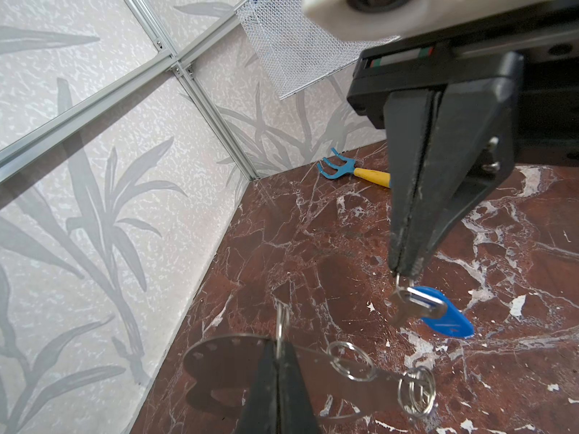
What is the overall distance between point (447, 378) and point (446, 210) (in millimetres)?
234

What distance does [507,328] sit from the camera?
0.898 ft

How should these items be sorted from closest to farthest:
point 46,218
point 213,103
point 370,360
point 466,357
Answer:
point 466,357 → point 370,360 → point 46,218 → point 213,103

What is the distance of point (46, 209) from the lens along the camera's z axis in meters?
0.388

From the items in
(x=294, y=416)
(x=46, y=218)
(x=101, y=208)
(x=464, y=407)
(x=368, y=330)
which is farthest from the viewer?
(x=101, y=208)

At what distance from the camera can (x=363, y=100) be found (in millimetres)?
134

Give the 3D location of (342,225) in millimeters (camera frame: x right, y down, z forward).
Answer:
(103, 15, 485)

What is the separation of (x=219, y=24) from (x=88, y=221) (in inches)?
19.25

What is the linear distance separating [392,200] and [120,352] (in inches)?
21.71

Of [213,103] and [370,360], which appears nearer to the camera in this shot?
[370,360]

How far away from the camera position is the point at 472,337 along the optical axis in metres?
0.282

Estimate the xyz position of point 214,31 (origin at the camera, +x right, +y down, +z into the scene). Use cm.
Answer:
(-18.0, -41.3, 56.9)

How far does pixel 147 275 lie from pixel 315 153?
0.554 metres

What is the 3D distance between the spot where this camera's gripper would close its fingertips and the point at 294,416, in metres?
0.034

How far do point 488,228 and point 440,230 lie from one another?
0.997 feet

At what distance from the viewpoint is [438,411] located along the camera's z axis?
10.08 inches

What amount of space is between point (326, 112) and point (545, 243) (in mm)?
517

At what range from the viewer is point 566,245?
298 mm

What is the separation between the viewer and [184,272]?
59.0cm

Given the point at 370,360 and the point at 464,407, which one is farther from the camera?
the point at 370,360

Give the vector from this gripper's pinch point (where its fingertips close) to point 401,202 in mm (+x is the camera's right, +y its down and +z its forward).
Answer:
(56, -57, 21)

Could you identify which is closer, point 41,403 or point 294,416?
point 294,416

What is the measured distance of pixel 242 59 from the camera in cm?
62.0

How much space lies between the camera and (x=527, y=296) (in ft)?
0.932

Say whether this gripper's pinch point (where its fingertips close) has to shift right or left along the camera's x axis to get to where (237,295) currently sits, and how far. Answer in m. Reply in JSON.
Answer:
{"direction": "left", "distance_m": 0.103}

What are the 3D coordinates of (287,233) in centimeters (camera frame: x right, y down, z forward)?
(-0.5, 3.3, 54.8)

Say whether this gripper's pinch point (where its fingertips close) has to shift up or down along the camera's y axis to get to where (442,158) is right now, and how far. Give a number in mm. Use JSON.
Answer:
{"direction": "up", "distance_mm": 73}
